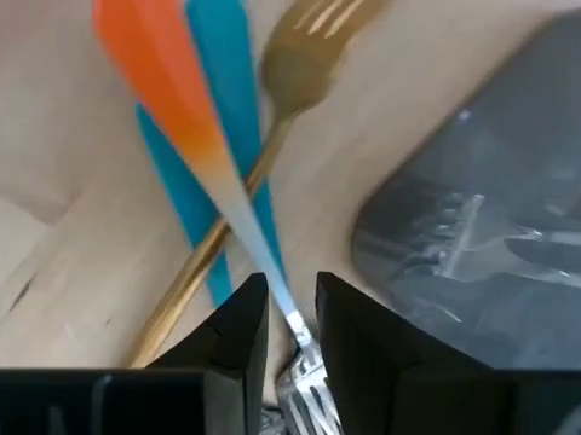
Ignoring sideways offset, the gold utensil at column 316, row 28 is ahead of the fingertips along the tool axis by 2.2 cm.
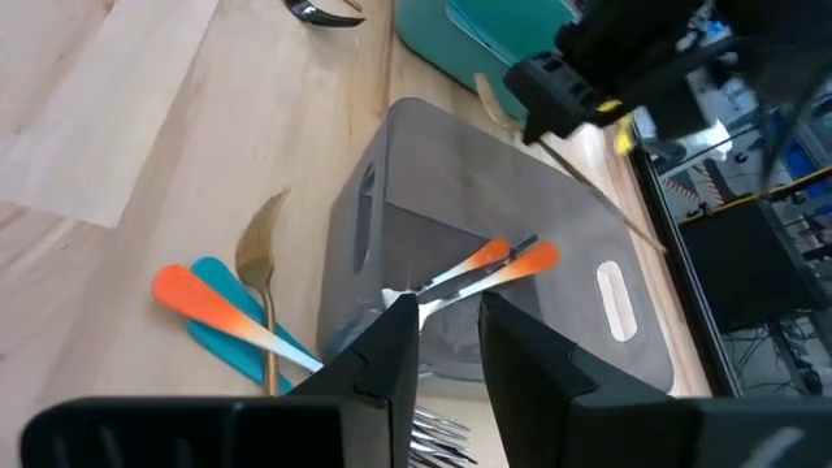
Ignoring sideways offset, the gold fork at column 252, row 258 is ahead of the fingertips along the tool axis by 10.1 cm.
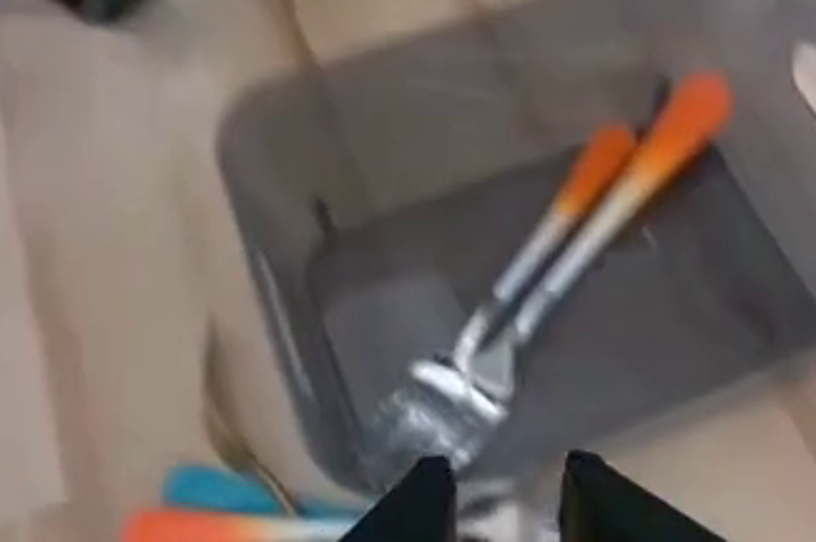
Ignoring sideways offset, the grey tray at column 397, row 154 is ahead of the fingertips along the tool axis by 23.3 cm.
